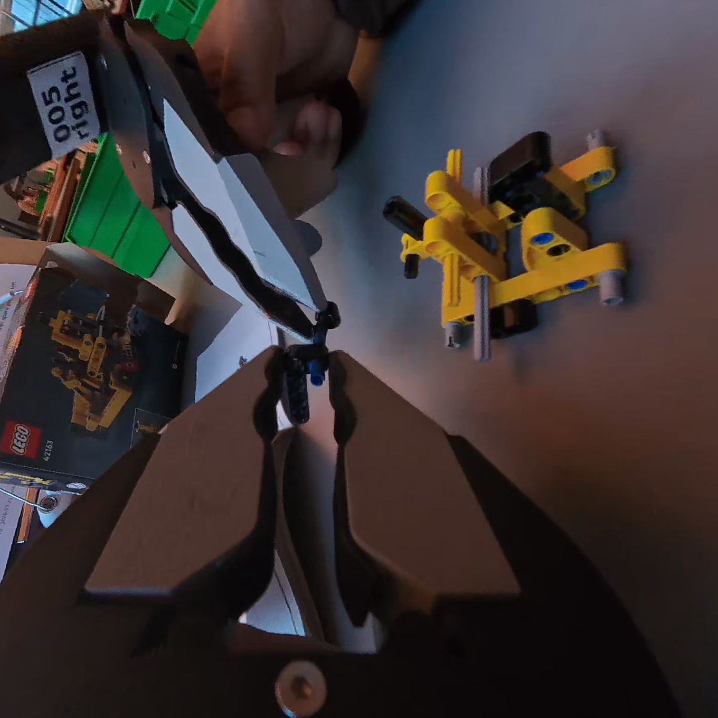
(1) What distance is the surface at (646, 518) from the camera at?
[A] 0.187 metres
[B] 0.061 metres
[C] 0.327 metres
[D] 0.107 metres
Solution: [D] 0.107 metres
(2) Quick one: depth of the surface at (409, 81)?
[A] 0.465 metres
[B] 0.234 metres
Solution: [B] 0.234 metres
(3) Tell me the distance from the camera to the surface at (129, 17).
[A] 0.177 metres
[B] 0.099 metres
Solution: [A] 0.177 metres
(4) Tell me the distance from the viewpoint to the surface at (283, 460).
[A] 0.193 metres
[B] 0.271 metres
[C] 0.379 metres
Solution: [A] 0.193 metres
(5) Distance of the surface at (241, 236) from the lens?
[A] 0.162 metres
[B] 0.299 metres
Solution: [A] 0.162 metres
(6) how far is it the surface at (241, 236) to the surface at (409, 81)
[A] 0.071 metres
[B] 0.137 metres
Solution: [B] 0.137 metres
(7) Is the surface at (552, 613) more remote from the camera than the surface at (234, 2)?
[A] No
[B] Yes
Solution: [A] No
